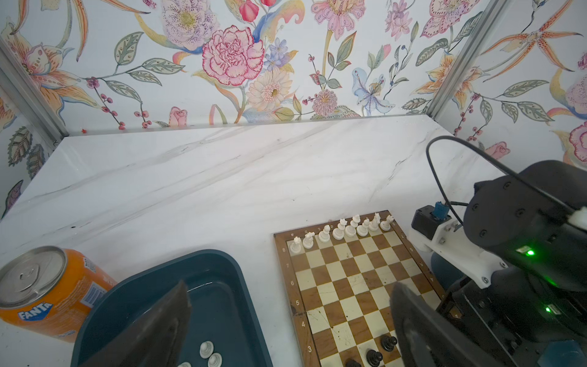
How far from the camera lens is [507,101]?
2.012 feet

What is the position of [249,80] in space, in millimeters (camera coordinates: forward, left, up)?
(581, 116, 257)

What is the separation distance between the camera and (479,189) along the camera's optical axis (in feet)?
0.59

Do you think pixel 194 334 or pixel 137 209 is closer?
pixel 194 334

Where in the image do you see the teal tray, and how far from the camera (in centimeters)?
(222, 285), 30.3 centimeters

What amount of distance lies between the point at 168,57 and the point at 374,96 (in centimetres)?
64.2

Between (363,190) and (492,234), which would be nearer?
(492,234)

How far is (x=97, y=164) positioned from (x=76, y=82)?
7.62 inches

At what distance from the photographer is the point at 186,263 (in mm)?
267

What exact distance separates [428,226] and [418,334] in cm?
21.2

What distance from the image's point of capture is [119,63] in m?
0.47

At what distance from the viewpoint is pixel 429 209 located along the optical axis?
26.8cm

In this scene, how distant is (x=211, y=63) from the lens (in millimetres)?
527

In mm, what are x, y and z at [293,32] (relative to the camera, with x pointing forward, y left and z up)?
(537, -6, 355)

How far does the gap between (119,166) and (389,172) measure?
2.066 feet

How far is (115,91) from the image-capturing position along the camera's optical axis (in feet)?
1.65

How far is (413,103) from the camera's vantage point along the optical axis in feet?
2.61

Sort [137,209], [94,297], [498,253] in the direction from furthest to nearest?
[137,209]
[94,297]
[498,253]
